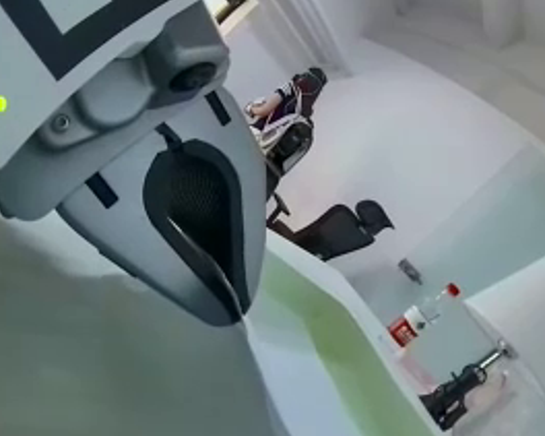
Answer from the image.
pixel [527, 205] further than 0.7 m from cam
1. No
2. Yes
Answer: 2
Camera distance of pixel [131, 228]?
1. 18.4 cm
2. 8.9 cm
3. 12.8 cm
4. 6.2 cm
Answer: 3
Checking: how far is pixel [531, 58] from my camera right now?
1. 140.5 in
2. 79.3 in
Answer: 2
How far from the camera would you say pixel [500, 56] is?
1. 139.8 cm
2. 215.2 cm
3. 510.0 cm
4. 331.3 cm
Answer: 2
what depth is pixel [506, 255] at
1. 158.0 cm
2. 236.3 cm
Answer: 1
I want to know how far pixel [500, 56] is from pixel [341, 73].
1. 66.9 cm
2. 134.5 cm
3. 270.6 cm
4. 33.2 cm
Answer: 2
